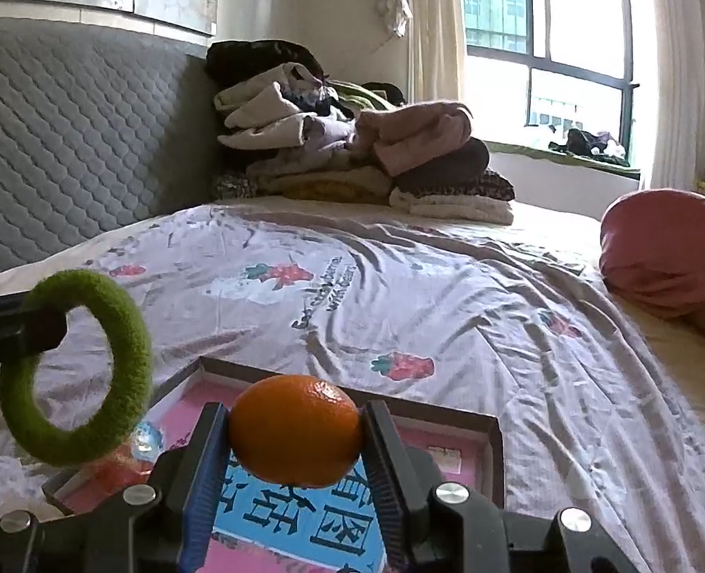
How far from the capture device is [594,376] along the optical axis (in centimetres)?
46.2

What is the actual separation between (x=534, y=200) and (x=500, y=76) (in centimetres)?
116.4

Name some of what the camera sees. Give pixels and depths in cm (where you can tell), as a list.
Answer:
- window (543, 7)
- shallow box (491, 446): 33.8 cm

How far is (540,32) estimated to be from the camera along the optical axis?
9.171 feet

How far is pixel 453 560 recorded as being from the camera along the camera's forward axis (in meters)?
0.064

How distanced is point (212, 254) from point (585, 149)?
2.858m

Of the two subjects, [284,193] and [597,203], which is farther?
[597,203]

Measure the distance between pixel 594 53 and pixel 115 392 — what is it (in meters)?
3.896

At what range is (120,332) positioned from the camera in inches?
5.64

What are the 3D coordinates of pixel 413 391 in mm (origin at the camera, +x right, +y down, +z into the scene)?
(66, 110, 439)

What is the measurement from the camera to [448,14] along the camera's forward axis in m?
2.207

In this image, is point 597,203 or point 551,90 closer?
point 597,203

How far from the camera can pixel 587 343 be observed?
1.769 feet

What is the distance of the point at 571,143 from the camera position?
8.607ft

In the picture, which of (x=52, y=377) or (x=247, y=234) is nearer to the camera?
(x=52, y=377)

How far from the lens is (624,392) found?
1.419ft

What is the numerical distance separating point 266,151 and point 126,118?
0.484 m

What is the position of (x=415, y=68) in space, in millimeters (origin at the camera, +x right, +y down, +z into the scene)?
(428, -1370, 2412)
